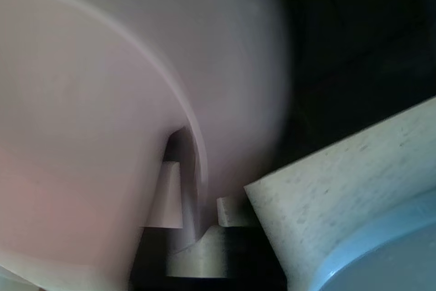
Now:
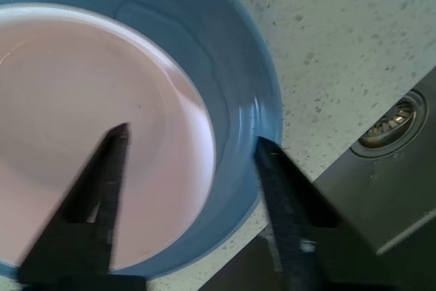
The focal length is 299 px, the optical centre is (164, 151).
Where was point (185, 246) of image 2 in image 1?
out of view
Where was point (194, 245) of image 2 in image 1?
out of view
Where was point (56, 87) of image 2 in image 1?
out of view
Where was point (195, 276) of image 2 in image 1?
out of view
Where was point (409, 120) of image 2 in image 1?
out of view
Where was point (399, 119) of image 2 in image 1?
out of view
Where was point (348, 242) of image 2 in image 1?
on the gripper
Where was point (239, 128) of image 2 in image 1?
out of view
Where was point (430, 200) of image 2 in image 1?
out of view
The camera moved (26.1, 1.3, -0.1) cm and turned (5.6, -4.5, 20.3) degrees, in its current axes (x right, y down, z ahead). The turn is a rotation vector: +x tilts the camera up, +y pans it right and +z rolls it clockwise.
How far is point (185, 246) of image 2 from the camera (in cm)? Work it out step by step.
Match in image 1: out of view, so can't triangulate
Depth ~ 19.7 cm
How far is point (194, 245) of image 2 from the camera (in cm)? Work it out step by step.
Match in image 1: out of view, so can't triangulate
Depth ~ 19.7 cm
